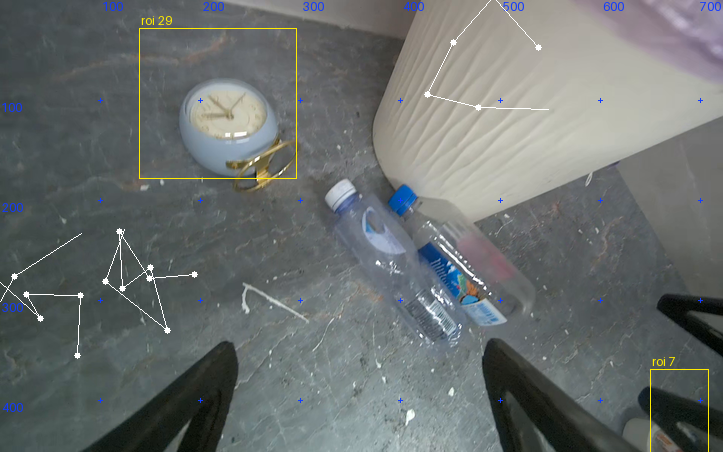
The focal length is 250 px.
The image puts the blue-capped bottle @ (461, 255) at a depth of 0.257 metres.
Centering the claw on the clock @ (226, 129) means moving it 0.120 metres to the left and 0.048 metres up.
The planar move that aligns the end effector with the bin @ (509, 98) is 0.106 metres to the right and 0.075 metres up.
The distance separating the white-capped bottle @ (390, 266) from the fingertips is 0.147 metres.
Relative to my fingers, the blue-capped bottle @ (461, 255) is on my right.
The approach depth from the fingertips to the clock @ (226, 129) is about 0.180 metres.
